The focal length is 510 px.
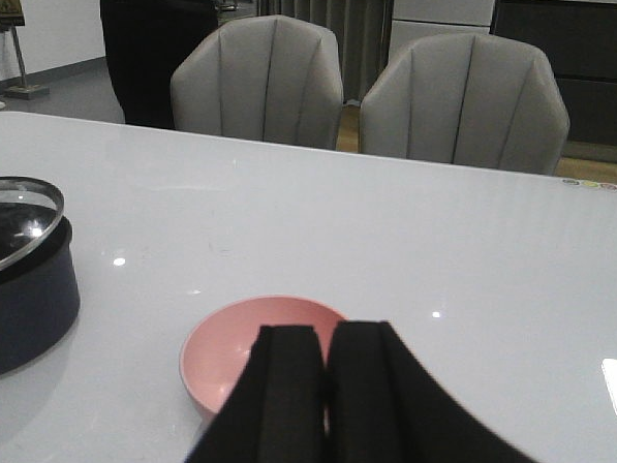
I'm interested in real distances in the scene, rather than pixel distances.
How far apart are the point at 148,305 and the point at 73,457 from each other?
169 millimetres

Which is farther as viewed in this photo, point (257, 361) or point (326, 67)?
point (326, 67)

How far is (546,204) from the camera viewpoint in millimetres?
741

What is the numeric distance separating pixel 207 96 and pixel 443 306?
40.71 inches

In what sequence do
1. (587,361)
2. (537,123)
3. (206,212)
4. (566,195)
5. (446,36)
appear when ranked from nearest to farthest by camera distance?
(587,361), (206,212), (566,195), (537,123), (446,36)

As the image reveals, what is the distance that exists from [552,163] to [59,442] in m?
1.043

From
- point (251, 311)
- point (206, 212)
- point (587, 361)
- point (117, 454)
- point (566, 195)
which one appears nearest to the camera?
point (117, 454)

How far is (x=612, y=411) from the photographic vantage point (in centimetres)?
40.3

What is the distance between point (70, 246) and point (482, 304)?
0.463 meters

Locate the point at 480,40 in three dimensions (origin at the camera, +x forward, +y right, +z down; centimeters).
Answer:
(120.9, 40.9, -45.4)

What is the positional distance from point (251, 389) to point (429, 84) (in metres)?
1.230

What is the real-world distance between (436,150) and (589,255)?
2.257 ft

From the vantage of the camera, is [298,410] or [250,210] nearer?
[298,410]

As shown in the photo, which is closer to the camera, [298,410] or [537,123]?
[298,410]

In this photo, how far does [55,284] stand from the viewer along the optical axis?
0.426m

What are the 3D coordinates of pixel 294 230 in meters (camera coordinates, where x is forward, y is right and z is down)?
(0.650, -0.019, -0.001)

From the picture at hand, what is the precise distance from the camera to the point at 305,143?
133.0cm

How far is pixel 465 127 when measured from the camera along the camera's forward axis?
4.025ft

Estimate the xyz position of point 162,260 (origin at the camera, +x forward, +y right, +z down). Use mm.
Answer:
(577, -164, 33)

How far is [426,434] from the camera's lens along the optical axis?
0.075 metres

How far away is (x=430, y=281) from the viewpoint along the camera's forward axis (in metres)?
0.556

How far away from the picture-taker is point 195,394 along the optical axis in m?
0.363

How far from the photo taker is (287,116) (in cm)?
136.2
